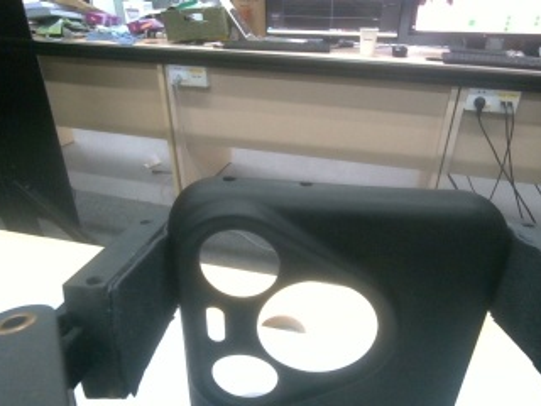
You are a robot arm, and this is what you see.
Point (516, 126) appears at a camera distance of 1.28 meters.
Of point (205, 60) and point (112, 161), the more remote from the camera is point (112, 161).
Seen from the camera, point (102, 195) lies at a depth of 1.98 meters.
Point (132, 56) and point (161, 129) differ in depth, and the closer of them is point (132, 56).
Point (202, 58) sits 1.01 meters from the camera.
